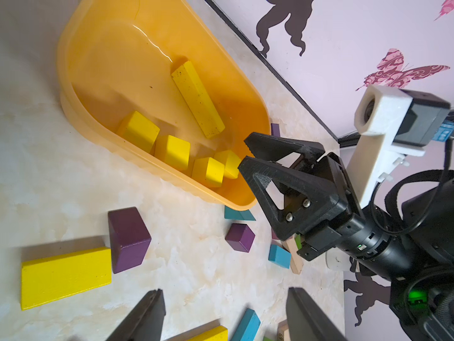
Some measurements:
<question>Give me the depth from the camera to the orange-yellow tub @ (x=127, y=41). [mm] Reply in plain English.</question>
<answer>As far as I can tell, the orange-yellow tub is 231 mm from the camera.</answer>
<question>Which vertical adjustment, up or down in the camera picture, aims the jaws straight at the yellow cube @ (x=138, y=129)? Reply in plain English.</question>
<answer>For the fingers to point right at the yellow cube @ (x=138, y=129), the wrist-cam view says move up.</answer>
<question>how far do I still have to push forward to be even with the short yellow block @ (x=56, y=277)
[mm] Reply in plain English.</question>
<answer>The approach depth from the fingertips to the short yellow block @ (x=56, y=277) is about 54 mm.</answer>
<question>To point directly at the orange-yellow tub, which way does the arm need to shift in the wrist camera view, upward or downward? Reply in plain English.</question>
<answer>To face the orange-yellow tub head-on, the arm should shift in its camera frame up.</answer>
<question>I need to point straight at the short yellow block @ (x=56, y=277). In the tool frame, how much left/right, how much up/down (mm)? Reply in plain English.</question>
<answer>To line the gripper up with the short yellow block @ (x=56, y=277) in its own frame, it should move 132 mm left and 49 mm down.</answer>
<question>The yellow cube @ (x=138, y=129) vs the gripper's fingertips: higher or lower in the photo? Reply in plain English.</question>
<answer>The yellow cube @ (x=138, y=129) is higher in the photo.</answer>
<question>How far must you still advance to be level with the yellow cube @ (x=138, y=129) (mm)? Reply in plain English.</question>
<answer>The forward distance from the fingertips along the approach axis to the yellow cube @ (x=138, y=129) is 141 mm.</answer>
